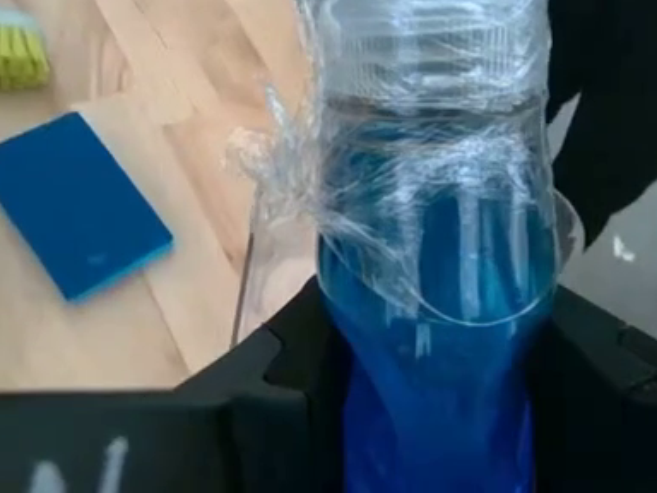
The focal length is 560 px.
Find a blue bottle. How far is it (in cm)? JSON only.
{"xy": [430, 235], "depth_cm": 7.0}
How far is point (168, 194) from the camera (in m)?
0.345
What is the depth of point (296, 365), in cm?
6.5
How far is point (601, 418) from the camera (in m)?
0.063
